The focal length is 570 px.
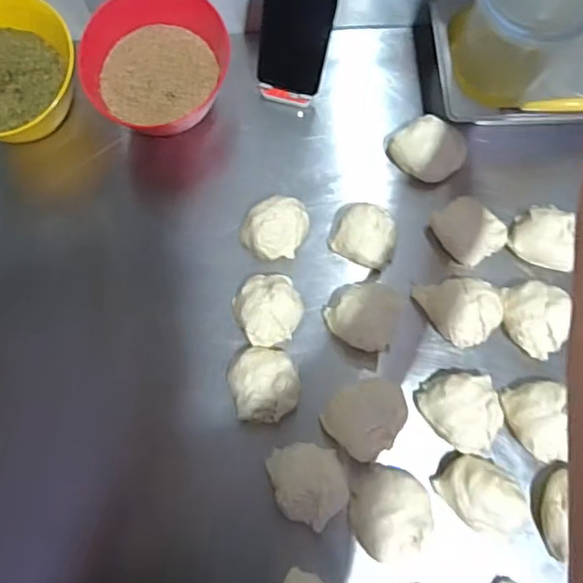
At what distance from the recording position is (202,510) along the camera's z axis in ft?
2.299

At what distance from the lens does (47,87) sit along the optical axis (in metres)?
0.623

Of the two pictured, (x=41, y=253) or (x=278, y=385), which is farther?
(x=41, y=253)

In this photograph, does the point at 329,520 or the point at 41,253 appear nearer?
the point at 329,520

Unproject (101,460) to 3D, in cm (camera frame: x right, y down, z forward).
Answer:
(-27.9, 23.6, 87.2)

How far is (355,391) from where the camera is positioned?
1.931 feet

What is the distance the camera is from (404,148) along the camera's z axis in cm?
63.9

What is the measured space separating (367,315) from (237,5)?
1.324 ft

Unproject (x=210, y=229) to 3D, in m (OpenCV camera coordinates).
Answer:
(-0.123, -0.097, 0.851)

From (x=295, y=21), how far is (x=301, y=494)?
1.531 ft

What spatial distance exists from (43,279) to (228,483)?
0.353 metres

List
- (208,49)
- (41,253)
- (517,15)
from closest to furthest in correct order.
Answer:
(517,15)
(208,49)
(41,253)

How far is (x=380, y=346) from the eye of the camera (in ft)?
1.953

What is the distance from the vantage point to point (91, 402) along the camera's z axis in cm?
85.5

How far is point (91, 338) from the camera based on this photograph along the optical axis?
2.787ft

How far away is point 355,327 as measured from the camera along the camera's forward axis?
58.9 cm

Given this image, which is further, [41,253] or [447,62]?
[41,253]

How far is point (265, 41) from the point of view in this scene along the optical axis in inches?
23.69

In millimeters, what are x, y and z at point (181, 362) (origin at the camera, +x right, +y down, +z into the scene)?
(-175, 104, 924)

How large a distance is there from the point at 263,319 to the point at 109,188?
1.075 ft

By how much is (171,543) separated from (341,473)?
0.789ft

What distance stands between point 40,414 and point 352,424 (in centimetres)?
46.3

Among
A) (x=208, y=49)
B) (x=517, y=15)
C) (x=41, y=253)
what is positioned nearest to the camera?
(x=517, y=15)
